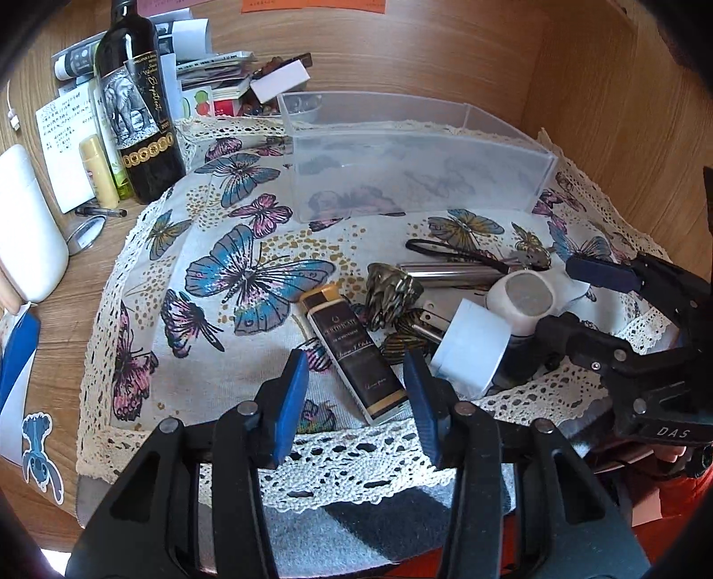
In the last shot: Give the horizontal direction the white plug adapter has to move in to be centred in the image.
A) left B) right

A)

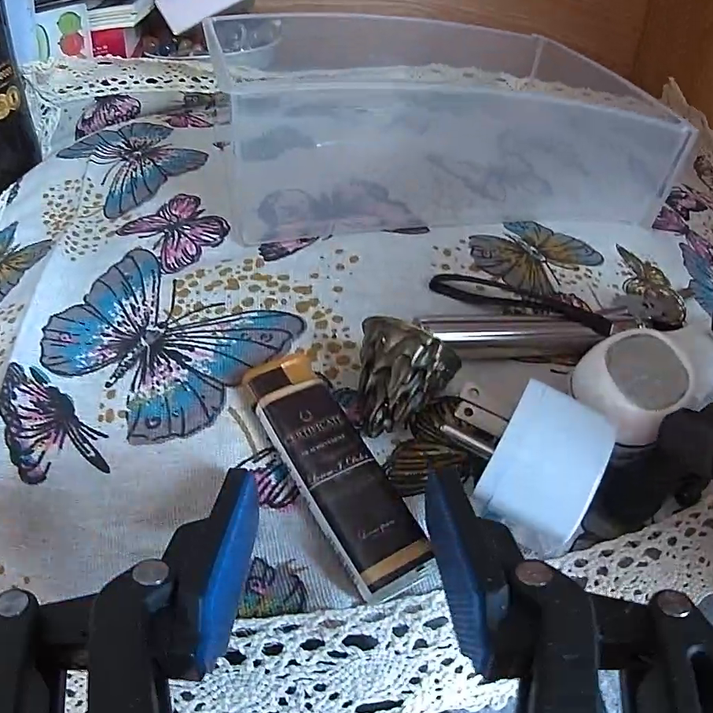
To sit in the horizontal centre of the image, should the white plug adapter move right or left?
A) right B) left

B)

